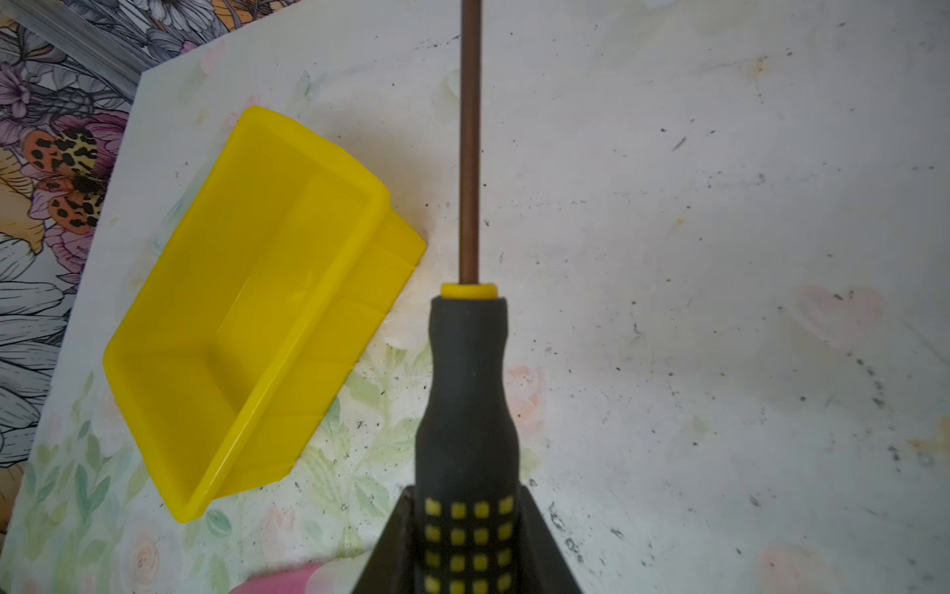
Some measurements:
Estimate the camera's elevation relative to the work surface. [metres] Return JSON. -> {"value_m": 0.223}
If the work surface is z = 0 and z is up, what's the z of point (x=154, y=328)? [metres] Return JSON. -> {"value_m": 0.053}
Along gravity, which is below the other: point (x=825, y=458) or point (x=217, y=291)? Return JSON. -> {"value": "point (x=825, y=458)"}
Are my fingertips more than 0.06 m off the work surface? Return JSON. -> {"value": true}
